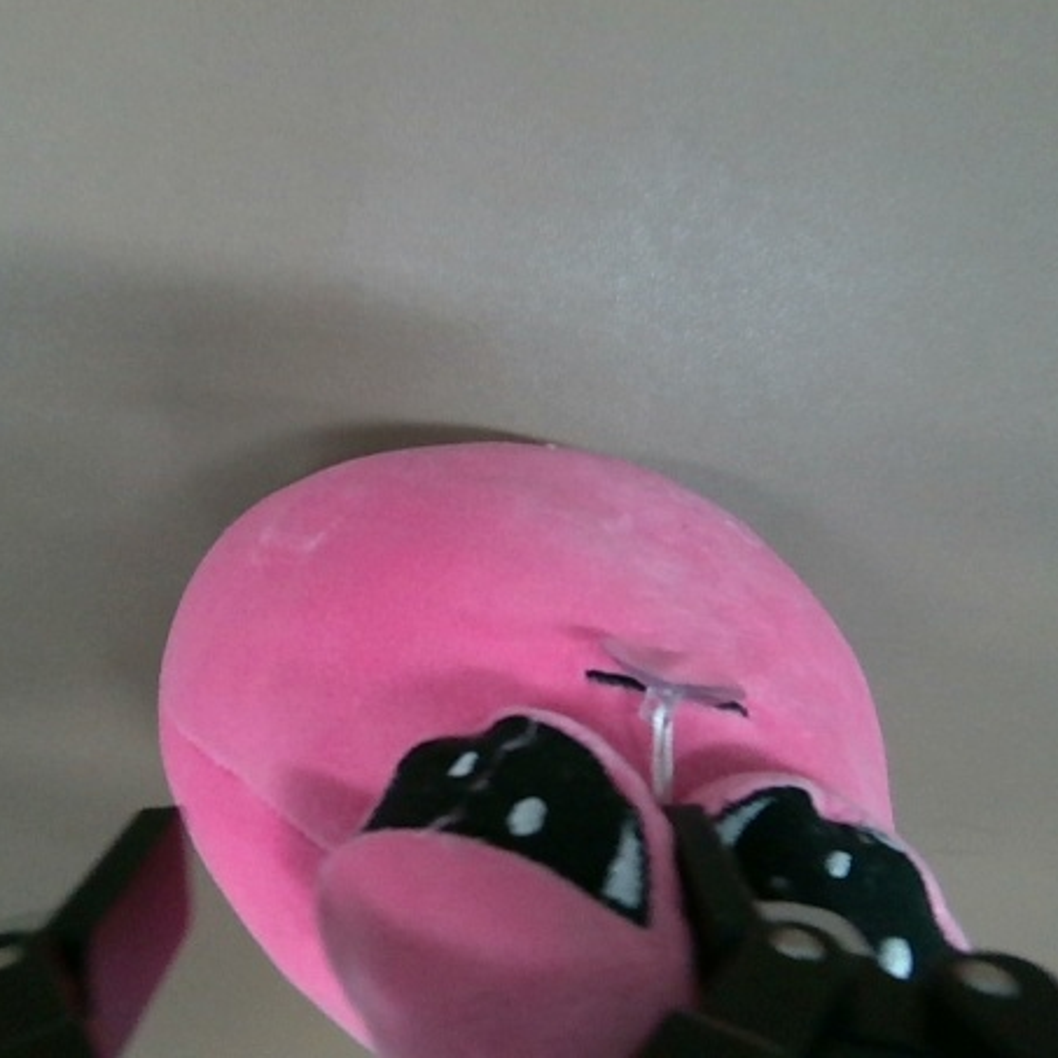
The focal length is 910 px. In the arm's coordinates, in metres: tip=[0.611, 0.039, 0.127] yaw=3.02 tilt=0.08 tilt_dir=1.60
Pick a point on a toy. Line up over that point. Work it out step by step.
Toy: at (458, 662)
Where the gripper would land: (422, 830)
Offset right in the image ≈ 0.007 m
Offset up in the image ≈ 0.019 m
Image right, in the arm's axes = (cos(yaw), sin(yaw)) = (cos(3.02), sin(3.02)) = (-0.993, 0.121)
Image up, in the arm's axes = (-sin(yaw), cos(yaw)) = (-0.121, -0.993)
Move = offset right × image right + offset up × image up = 0.007 × (-0.993, 0.121) + 0.019 × (-0.121, -0.993) = (-0.009, -0.018) m
Target = tip + move = (0.611, 0.039) + (-0.009, -0.018) = (0.602, 0.021) m
Length of the move = √((-0.009)² + (-0.018)²) = 0.02012 m
Already lined up (within 0.02 m)? 0.02012 ≥ 0.02, so no
